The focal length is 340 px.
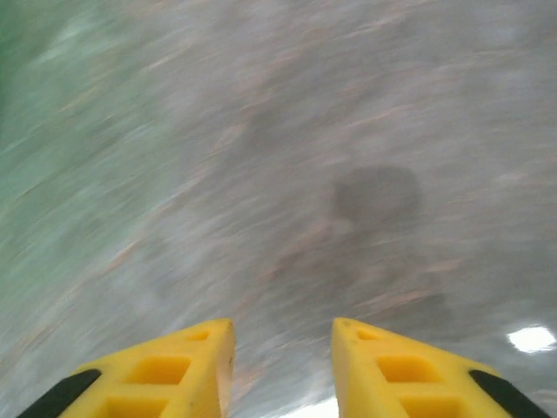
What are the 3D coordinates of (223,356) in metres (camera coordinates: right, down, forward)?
(-0.014, 0.035, 0.080)

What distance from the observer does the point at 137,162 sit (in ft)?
0.465

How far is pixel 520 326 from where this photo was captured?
0.107 m

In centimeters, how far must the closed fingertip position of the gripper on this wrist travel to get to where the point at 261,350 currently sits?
4.2

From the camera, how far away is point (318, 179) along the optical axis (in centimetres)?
12.3

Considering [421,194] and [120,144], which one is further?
[120,144]

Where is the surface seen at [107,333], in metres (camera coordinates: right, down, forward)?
(-0.076, 0.055, 0.147)

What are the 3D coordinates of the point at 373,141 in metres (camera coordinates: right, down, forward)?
(0.032, -0.022, 0.117)

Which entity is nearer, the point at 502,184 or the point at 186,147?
the point at 502,184

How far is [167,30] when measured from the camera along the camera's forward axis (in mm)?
137

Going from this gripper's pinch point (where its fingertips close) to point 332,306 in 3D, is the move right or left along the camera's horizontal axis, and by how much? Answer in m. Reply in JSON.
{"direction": "right", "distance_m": 0.018}

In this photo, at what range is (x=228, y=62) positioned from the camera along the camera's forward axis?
0.428ft

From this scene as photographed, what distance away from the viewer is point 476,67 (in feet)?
0.357

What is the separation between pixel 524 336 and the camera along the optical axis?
0.106 m

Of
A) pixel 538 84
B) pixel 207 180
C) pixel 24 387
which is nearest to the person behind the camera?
pixel 538 84

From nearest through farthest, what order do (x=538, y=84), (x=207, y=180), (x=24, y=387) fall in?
(x=538, y=84) → (x=207, y=180) → (x=24, y=387)

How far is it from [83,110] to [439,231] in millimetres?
152

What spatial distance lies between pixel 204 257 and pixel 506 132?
11.4 cm

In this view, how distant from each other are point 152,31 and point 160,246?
0.289 feet

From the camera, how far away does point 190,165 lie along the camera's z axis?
0.136m

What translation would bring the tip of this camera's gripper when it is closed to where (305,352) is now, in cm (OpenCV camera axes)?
(0.8, 1.9, 3.1)

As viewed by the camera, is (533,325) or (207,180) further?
(207,180)

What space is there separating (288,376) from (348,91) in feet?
0.349

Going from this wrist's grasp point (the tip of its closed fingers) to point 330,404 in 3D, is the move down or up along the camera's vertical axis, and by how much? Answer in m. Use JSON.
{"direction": "down", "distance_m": 0.037}

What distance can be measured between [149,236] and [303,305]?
0.069 metres

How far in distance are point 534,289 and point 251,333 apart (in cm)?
9.7

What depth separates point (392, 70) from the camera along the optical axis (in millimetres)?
115
